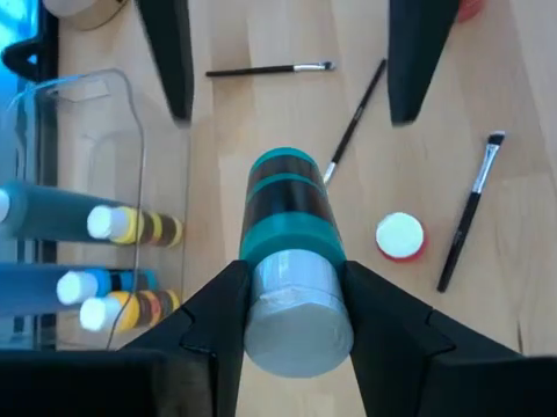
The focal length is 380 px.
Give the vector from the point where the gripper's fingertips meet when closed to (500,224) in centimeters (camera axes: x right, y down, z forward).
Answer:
(16.8, -0.8, 19.0)

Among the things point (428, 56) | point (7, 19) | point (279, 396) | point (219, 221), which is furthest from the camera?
point (7, 19)

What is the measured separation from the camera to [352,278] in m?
0.093

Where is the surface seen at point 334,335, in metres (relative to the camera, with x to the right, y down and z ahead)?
(0.013, 0.030, 0.088)

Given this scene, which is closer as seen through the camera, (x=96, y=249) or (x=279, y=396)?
(x=279, y=396)

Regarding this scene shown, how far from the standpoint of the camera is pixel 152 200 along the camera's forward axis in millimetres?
418

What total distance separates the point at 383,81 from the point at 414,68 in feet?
0.857

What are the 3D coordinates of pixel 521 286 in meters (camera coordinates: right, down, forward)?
(0.182, 0.059, 0.289)

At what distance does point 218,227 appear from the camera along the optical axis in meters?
0.384

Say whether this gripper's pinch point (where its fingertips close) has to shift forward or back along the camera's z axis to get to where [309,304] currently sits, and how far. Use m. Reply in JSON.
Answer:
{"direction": "back", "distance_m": 0.025}

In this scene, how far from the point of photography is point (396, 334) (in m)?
0.070

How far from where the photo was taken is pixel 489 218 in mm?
303

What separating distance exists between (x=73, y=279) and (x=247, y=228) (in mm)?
258

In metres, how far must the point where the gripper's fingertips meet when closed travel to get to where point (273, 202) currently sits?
0.026

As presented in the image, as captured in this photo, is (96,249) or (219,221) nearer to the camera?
(219,221)

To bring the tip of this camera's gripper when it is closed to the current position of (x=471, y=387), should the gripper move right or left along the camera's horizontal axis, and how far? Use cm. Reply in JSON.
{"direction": "right", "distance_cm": 2.1}

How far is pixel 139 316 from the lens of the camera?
0.326 m

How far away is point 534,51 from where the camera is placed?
0.310 m

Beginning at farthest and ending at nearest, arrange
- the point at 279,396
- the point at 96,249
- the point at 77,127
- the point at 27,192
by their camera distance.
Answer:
the point at 77,127, the point at 96,249, the point at 279,396, the point at 27,192

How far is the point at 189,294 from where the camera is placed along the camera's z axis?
383 mm

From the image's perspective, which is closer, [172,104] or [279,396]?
[172,104]

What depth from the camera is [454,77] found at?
327 mm

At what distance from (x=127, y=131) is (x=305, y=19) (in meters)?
0.242

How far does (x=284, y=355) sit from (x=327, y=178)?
27.1 cm

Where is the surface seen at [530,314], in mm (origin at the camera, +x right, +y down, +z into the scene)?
(186, 79, 285)

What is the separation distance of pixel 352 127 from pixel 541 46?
157 millimetres

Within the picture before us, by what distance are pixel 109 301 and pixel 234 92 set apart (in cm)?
24.3
